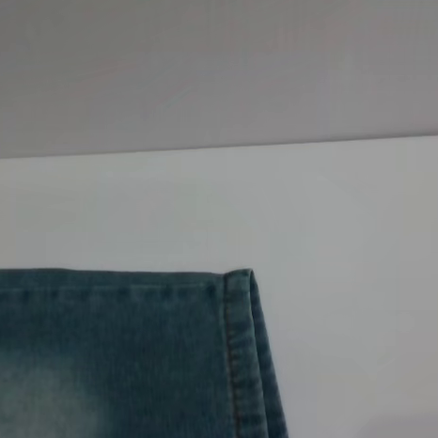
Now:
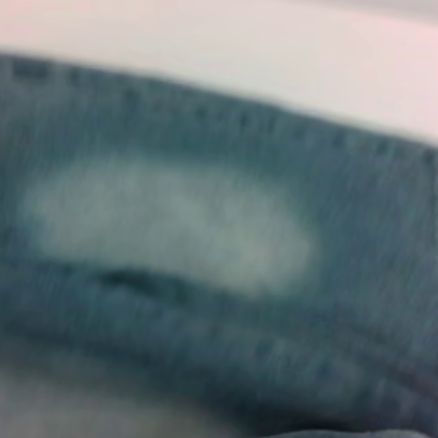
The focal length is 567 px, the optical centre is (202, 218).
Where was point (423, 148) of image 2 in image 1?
[205, 280]
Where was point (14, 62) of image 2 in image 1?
out of view
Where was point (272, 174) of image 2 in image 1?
[57, 347]
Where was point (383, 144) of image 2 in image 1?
[168, 285]
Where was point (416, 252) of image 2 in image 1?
[206, 397]
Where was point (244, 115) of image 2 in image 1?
[26, 287]
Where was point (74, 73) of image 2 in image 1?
out of view
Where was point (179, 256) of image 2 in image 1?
out of view
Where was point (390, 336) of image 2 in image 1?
out of view
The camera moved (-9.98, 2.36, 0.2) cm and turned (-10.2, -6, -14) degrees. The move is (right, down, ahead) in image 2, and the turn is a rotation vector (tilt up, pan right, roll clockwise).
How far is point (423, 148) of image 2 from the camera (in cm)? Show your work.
Same point in image 1: (205, 280)
Lens distortion: small
Corrected for the turn = (205, 280) rotated by (10.2, 6, 14) degrees = (261, 186)
Shift in x = 261 - 423 = -162 px
Pixels from centre = 261 - 202 = 59 px
Depth = (focal length * move right - pixels from centre * move ahead) / shift = (567 * (-9.98) - 59 * 0.2) / (-162) = (-5658.66 - 11.8) / (-162) = -5670.46 / (-162) = 35.0 cm
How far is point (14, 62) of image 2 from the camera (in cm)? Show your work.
Same point in image 1: out of view, so can't triangulate
Depth by eye ≈ 39.4 cm
